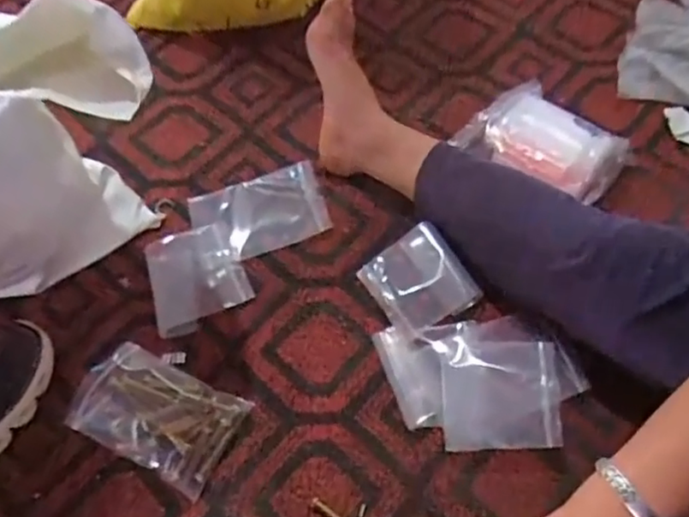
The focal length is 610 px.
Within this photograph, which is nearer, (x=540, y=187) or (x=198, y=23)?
(x=540, y=187)

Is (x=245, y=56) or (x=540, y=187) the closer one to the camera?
(x=540, y=187)

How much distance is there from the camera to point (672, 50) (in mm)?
753

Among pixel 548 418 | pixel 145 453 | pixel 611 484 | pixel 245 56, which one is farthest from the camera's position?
pixel 245 56

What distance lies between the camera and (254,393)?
608 millimetres

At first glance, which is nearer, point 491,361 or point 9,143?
point 491,361

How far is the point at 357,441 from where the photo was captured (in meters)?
0.573

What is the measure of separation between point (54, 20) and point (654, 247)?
19.13 inches

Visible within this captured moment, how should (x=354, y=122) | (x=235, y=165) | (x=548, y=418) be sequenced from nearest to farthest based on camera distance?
(x=548, y=418) < (x=354, y=122) < (x=235, y=165)

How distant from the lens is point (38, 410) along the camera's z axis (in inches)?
24.81

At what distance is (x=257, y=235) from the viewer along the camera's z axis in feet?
2.321

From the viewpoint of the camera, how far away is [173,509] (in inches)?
22.45

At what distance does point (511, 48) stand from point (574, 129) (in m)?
0.188

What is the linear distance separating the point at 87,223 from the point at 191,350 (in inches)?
7.41

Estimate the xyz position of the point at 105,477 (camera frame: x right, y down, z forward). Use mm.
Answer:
(-216, 202, 589)

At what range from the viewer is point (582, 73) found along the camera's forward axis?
763mm

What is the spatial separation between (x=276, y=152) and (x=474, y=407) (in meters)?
0.395

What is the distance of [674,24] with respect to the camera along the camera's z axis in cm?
77.2

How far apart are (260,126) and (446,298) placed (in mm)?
329

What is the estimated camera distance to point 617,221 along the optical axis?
536mm

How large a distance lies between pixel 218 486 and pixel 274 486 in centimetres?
5.1

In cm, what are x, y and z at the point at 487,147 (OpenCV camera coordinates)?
(16.4, -12.5, 68.8)

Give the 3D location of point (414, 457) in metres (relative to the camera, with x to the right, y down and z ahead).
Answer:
(0.066, 0.186, 0.561)
